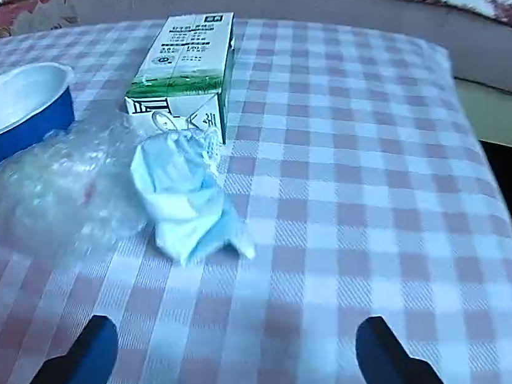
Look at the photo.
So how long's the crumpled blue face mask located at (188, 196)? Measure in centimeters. 5.5 cm
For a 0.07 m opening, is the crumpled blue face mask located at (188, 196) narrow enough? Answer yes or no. yes
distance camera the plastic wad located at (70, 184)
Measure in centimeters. 14.8 cm
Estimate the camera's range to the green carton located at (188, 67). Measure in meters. 0.206 m
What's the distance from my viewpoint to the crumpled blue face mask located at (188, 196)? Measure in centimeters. 15.3 cm
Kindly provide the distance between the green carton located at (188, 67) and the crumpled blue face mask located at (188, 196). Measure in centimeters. 9.6 cm
